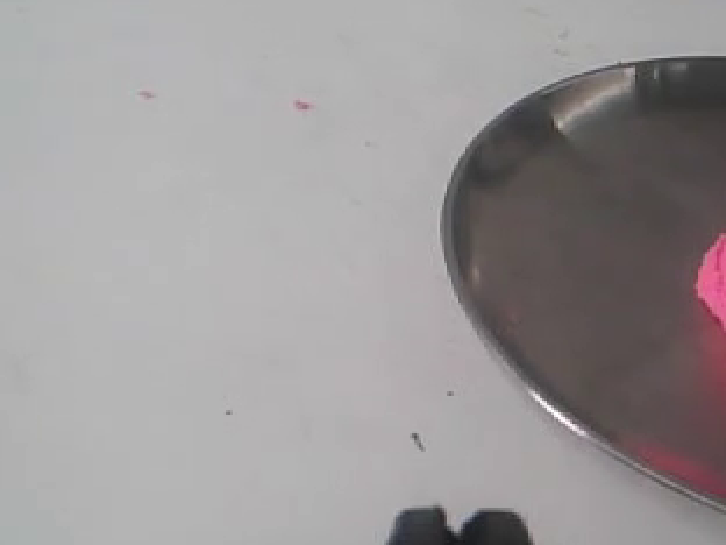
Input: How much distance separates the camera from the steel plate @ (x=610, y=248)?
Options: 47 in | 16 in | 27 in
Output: 16 in
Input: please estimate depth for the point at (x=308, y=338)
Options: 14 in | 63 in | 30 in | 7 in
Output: 14 in
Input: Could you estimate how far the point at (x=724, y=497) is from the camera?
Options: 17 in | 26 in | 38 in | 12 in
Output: 12 in
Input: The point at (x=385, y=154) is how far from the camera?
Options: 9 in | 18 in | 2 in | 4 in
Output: 18 in
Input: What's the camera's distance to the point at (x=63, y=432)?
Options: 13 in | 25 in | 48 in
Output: 13 in
